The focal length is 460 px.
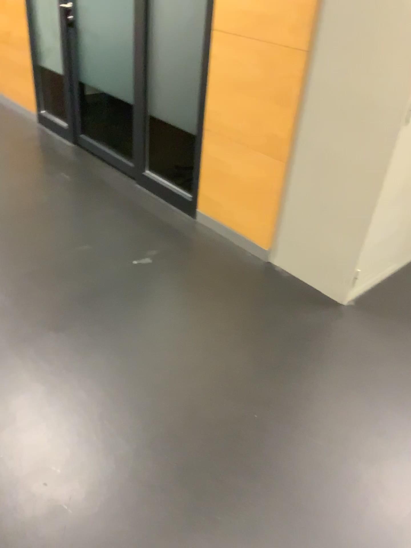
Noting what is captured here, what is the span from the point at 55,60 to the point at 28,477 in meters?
3.48

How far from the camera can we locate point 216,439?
1581mm

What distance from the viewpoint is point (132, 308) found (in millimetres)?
2123

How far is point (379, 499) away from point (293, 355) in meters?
0.64

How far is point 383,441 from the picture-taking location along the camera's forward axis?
1637mm

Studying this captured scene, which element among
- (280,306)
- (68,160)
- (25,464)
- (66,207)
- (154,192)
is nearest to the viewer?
(25,464)

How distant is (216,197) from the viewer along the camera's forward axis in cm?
276

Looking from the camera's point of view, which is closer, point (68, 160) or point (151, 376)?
point (151, 376)

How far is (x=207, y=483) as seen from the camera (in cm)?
144

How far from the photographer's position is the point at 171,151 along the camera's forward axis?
12.0 ft

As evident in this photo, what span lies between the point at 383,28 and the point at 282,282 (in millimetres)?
1223

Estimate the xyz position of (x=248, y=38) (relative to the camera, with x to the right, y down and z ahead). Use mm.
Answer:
(210, -1103, 2201)

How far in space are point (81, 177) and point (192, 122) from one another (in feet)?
3.22

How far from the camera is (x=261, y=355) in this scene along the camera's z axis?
6.37 ft

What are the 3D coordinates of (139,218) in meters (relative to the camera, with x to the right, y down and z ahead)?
(-0.41, -0.31, 2.86)

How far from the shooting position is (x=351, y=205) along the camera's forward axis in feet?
6.87

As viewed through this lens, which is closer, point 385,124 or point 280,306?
point 385,124

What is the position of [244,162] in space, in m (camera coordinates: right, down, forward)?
(0.21, -0.57, 2.49)

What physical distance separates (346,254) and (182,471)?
1.27 metres

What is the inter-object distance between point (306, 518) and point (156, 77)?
2527 millimetres

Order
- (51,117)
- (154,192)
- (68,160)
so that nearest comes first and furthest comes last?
1. (154,192)
2. (68,160)
3. (51,117)

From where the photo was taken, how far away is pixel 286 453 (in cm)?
156

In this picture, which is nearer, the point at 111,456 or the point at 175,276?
the point at 111,456
